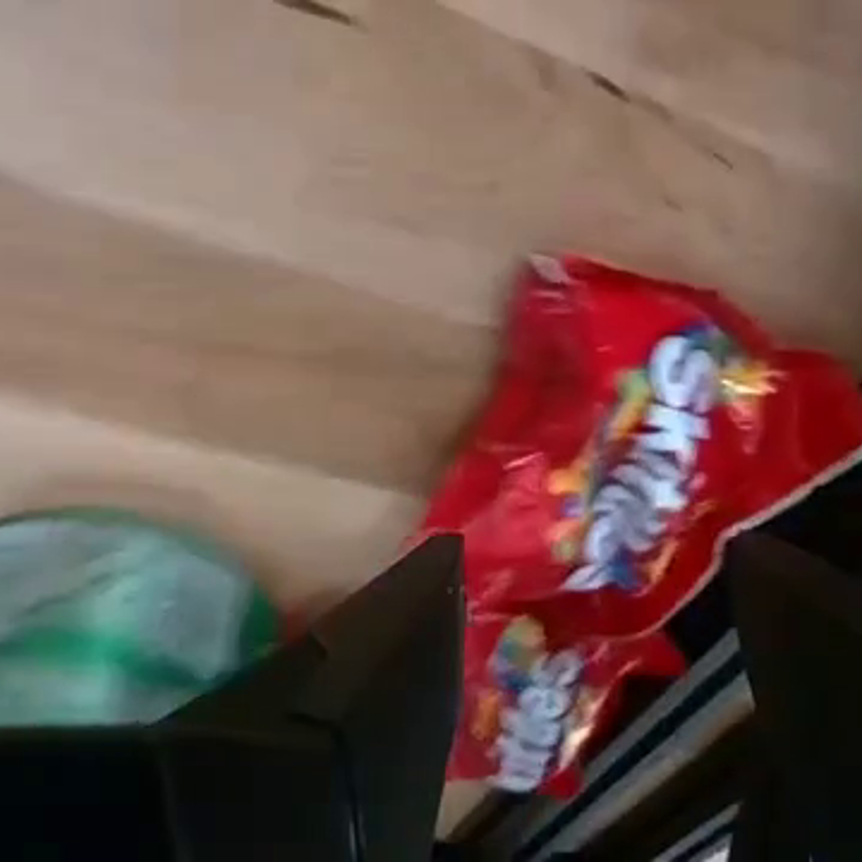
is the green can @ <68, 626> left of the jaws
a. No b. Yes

b.

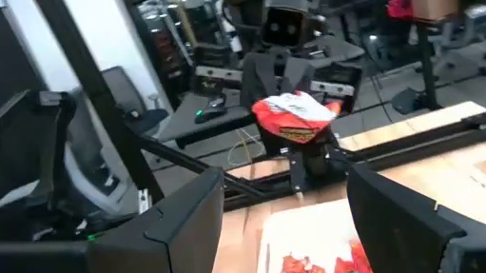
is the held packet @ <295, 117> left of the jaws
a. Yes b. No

b.

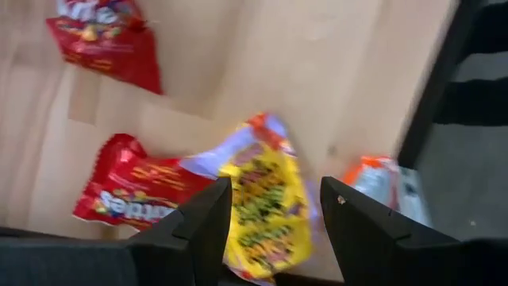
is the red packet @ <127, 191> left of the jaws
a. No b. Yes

b.

